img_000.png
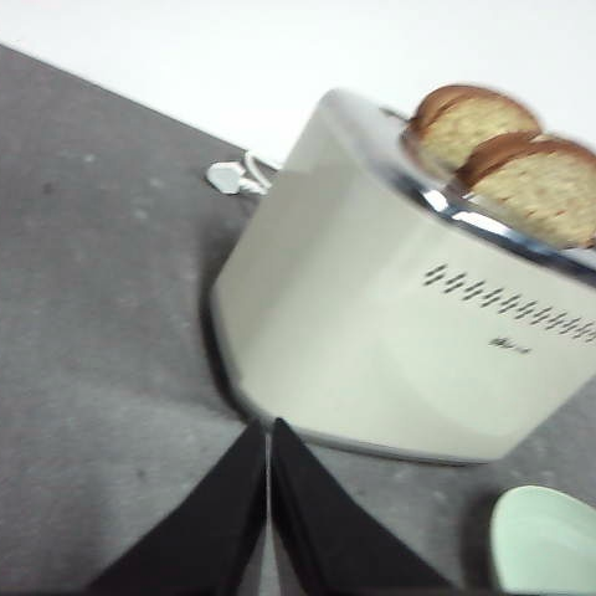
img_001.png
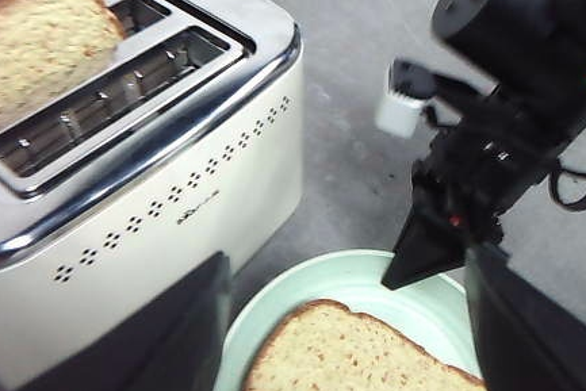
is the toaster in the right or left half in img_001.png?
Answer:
Left
